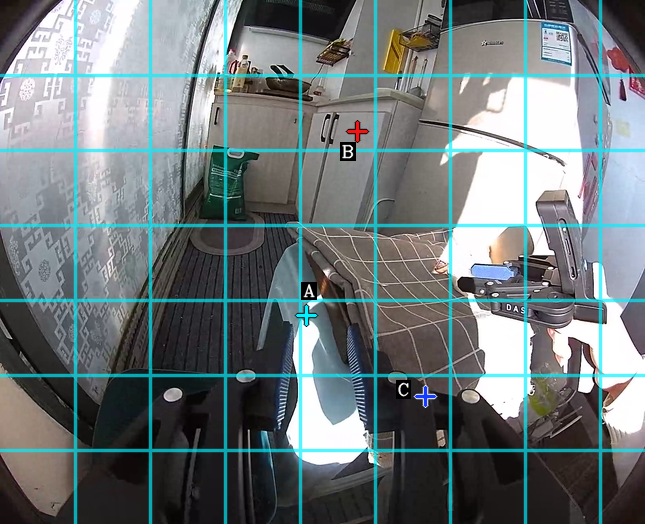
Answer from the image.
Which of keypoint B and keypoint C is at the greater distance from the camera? Keypoint B
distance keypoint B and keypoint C About 804 millimetres
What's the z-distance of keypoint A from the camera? About 231 millimetres
